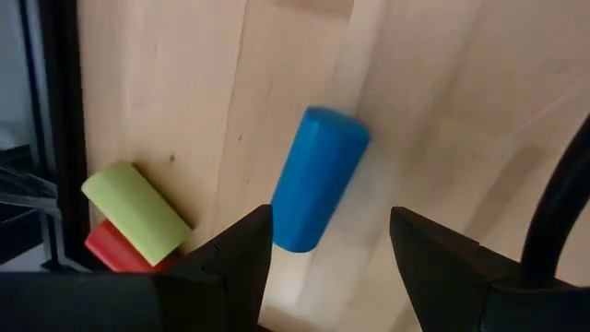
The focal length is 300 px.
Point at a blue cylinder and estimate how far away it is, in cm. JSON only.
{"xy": [317, 180], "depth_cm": 12.4}
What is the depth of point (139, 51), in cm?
15.8
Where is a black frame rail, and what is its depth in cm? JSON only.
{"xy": [55, 138], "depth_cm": 17.7}
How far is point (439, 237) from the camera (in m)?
0.078
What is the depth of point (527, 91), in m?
0.112
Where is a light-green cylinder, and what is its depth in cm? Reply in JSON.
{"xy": [138, 212], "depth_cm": 17.2}
